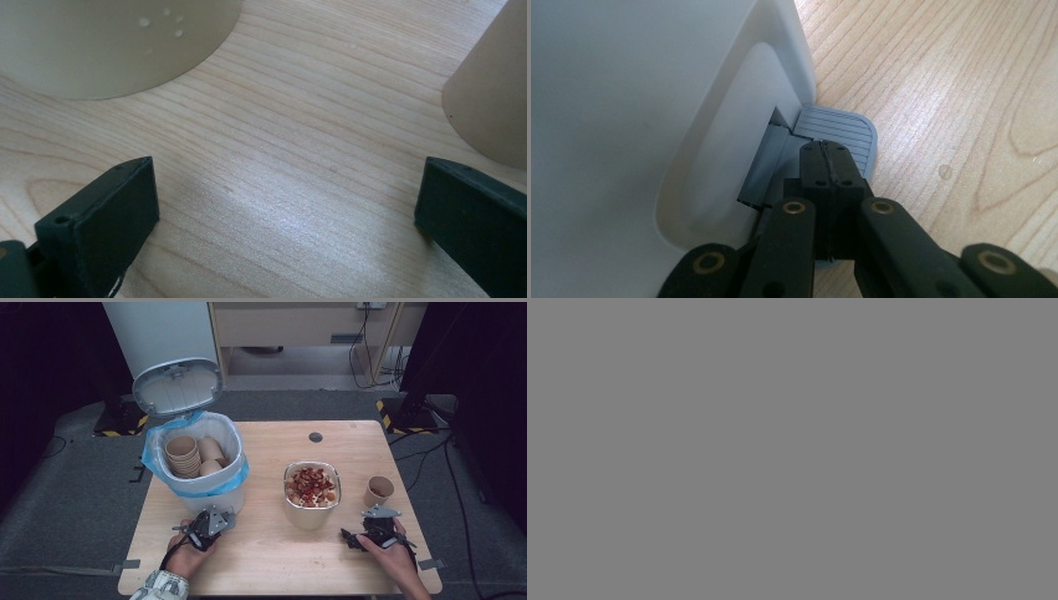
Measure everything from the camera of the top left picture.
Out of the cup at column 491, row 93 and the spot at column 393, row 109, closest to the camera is the cup at column 491, row 93.
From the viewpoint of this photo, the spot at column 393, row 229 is 9.5 centimetres away.
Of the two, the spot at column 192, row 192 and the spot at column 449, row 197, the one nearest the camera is the spot at column 449, row 197.
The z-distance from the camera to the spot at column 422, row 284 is 8.8 centimetres.
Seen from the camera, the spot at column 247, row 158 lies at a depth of 10.8 centimetres.
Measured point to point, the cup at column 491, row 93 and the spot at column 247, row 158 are 8.9 centimetres apart.
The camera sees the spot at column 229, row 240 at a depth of 9.5 centimetres.
